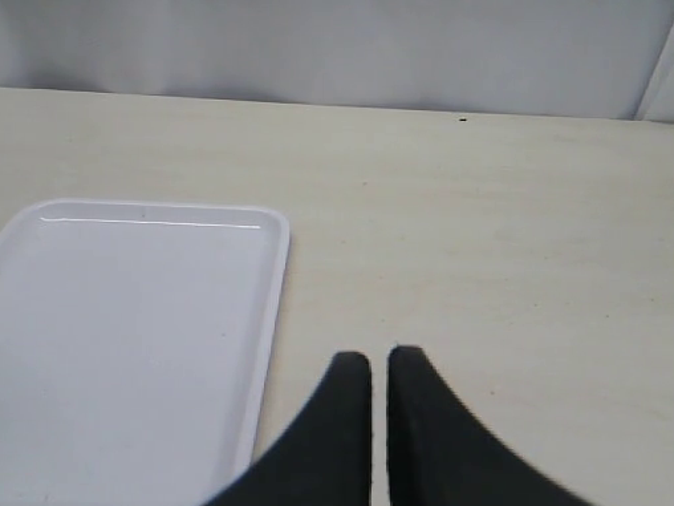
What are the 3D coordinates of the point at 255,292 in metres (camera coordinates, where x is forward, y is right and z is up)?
(0.422, -0.052, -0.026)

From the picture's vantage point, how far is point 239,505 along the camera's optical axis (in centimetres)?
6.7

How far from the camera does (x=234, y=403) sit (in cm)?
35.4

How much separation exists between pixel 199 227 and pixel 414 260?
15.7 cm

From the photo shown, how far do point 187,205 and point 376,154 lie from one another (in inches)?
6.89

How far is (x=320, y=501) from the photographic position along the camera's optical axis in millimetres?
68

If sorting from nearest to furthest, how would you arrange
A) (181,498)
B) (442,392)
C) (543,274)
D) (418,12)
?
1. (442,392)
2. (181,498)
3. (543,274)
4. (418,12)

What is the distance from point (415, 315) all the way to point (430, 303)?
0.051ft

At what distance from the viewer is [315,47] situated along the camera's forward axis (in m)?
0.603

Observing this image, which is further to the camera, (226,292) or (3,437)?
(226,292)

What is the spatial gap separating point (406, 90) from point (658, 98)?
233 millimetres

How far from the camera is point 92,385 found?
1.185 feet

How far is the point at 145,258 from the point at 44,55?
30.5 cm

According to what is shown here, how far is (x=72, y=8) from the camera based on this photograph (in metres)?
0.598

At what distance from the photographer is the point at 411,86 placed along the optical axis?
2.036 feet

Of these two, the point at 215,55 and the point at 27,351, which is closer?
the point at 27,351

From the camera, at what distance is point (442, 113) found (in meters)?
0.636

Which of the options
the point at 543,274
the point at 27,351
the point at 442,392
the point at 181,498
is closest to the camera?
the point at 442,392

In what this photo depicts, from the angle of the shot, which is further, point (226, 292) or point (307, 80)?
point (307, 80)

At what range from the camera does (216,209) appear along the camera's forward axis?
479 millimetres

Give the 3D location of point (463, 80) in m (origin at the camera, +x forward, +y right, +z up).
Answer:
(0.612, 0.119, 0.162)

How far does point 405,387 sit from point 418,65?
21.56 inches

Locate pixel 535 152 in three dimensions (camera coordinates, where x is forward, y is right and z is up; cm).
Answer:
(58.0, 17.7, 9.0)
